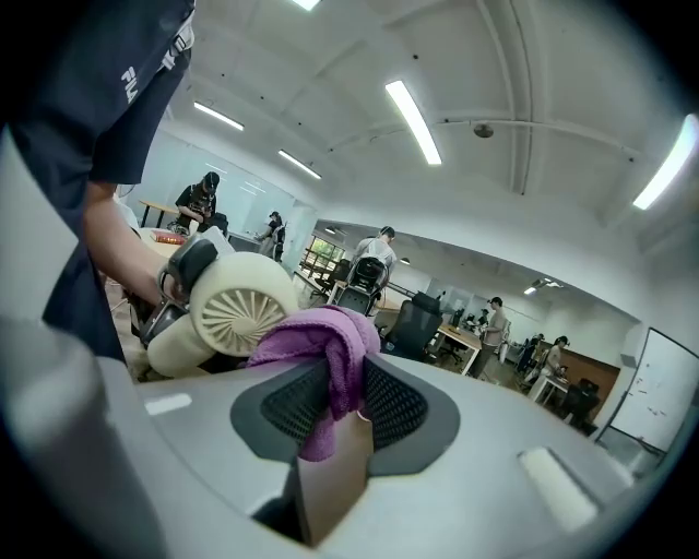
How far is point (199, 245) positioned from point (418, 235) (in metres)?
3.408

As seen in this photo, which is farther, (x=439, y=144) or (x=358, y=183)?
(x=358, y=183)

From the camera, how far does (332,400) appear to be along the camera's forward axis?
92 millimetres

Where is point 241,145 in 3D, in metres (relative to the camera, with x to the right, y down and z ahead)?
(-2.775, -3.227, 3.121)

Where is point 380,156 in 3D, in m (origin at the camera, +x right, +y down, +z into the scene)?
(0.692, -2.676, 3.331)

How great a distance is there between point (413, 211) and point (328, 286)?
8.538 feet

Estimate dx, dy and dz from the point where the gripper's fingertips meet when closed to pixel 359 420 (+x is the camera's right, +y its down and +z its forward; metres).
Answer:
(0.033, 0.372, 0.269)

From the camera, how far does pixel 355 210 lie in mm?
4386

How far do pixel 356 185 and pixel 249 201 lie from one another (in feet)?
10.030

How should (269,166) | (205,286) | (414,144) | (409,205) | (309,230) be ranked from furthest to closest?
(309,230), (269,166), (409,205), (414,144), (205,286)

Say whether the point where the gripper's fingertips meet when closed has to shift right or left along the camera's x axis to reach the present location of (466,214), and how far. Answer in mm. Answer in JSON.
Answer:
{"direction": "right", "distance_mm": 2078}

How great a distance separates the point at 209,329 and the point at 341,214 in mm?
5016

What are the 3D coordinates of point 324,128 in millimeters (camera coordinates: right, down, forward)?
(-575, -3209, 2959)

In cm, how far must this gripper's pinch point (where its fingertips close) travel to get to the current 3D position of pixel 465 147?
333.8

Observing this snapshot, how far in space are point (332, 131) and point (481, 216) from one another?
350.2cm

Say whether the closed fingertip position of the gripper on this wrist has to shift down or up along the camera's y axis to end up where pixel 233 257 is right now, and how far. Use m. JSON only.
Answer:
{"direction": "up", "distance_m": 0.062}

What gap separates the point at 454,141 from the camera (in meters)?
1.954

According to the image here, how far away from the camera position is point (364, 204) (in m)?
4.194

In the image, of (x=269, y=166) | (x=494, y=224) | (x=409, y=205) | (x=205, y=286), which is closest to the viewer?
(x=205, y=286)

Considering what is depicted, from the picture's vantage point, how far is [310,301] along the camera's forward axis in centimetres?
359.5

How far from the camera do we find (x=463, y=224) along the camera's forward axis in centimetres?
251.9

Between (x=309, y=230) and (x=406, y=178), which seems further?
(x=309, y=230)

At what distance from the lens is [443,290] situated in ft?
16.203

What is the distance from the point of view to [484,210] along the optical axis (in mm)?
2286

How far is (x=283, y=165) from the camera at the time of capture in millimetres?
4009

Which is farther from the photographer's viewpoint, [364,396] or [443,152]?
[443,152]

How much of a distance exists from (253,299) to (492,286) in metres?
5.885
